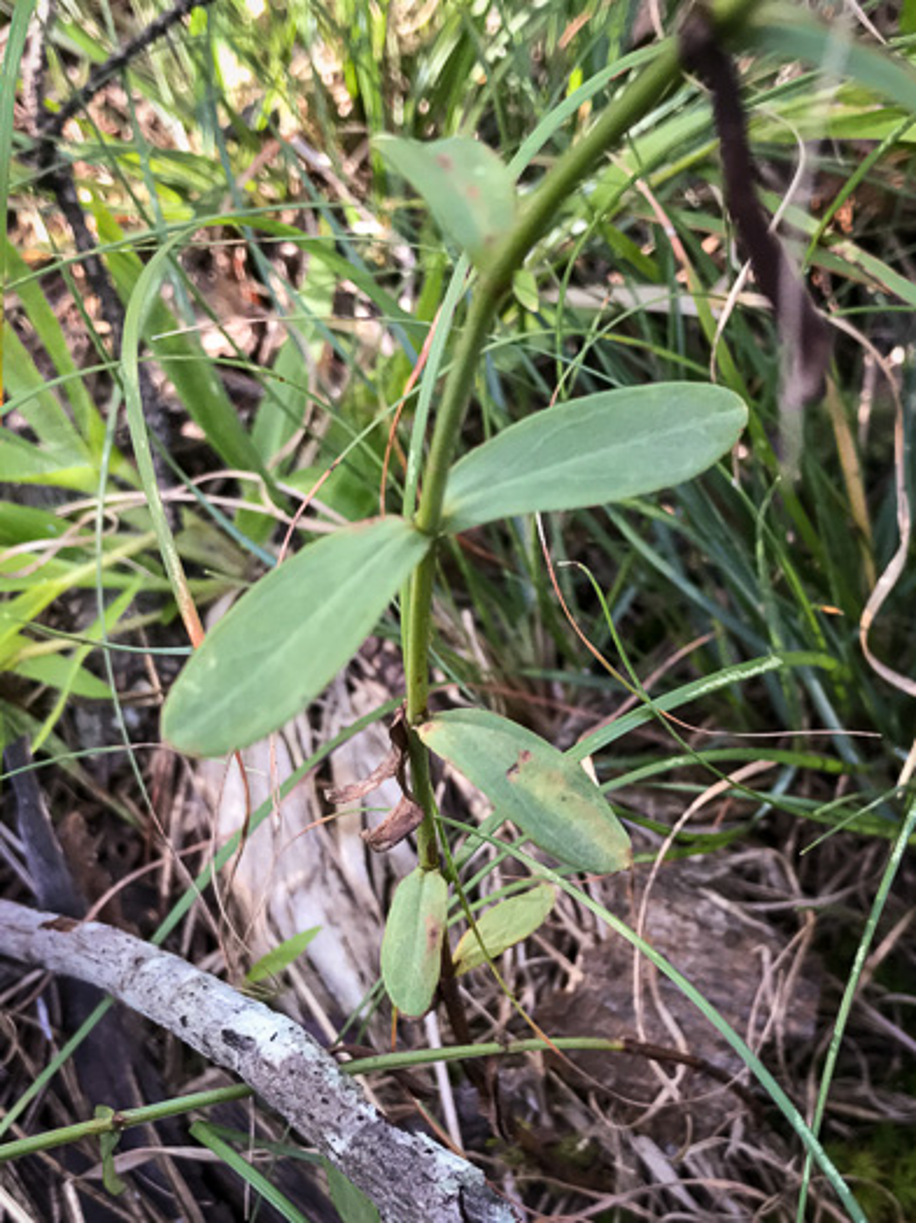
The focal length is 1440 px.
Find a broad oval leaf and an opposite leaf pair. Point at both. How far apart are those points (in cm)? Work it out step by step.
Broad oval leaf: at (595, 453), depth ≈ 17.9 cm
Opposite leaf pair: at (388, 550), depth ≈ 17.2 cm
Gap across the image ≈ 2.8 cm
Depth gap = 17.9 - 17.2 = 0.7 cm
Straight-line distance = sqrt(gap across the image^2 + depth gap^2) = sqrt(2.8^2 + 0.7^2) = 2.9 cm
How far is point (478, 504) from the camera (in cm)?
18.1
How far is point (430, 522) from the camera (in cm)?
17.6
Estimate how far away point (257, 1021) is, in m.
0.234
